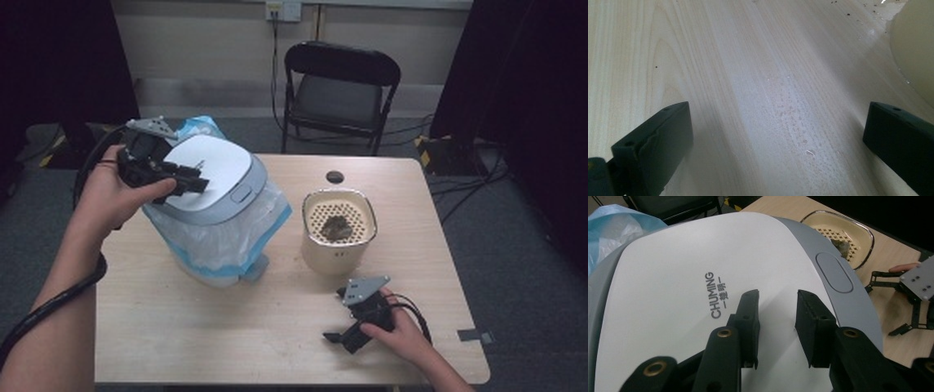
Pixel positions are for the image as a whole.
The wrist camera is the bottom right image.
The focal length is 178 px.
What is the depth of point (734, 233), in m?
0.160
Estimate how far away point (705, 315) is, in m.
0.100
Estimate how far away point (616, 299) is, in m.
0.101
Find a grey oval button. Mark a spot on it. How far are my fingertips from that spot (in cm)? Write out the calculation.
Where the fingertips would meet: pixel (775, 306), depth ≈ 11.4 cm
Grey oval button: pixel (834, 272), depth ≈ 14.3 cm
Forward = object depth - fingertip depth = 14.3 - 11.4 = 2.9 cm
Right of the fingertips ≈ 4.9 cm
Down from the fingertips ≈ -2.5 cm
Straight-line distance = √(forward² + right² + down²) = √(2.9² + 4.9² + (-2.5)²) = 6.2 cm
